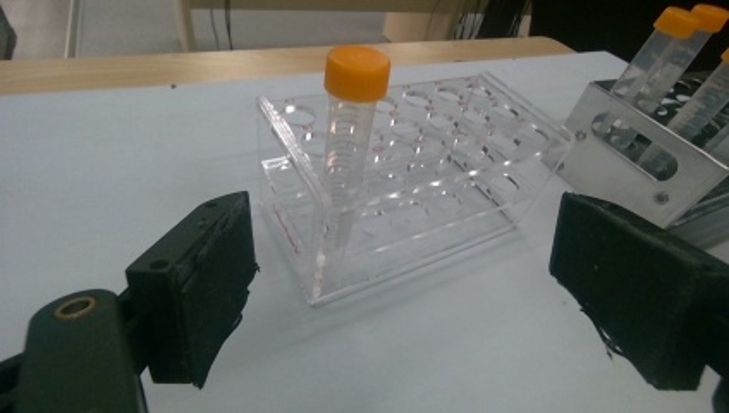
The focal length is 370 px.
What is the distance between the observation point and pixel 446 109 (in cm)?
20.9

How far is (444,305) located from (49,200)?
0.227m

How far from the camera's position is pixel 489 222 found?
245 mm

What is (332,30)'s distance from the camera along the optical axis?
2.246 meters

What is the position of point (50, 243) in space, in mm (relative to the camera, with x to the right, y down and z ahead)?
(-160, 19, 189)

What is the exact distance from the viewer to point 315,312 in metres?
0.187

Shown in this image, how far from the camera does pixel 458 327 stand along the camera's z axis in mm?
194

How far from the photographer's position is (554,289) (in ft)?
0.729

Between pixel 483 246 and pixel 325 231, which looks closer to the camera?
pixel 325 231

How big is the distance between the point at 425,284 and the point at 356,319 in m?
0.046

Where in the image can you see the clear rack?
(446, 172)

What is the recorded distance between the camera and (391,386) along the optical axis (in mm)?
167

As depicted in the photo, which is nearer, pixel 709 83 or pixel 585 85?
pixel 709 83

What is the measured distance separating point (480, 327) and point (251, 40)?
211.0 centimetres

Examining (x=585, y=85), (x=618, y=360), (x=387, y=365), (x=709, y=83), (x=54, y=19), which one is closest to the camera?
(x=387, y=365)

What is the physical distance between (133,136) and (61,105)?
0.063 meters

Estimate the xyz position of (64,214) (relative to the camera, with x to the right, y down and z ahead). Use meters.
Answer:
(-0.164, 0.004, 0.203)

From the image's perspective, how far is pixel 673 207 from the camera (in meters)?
0.238
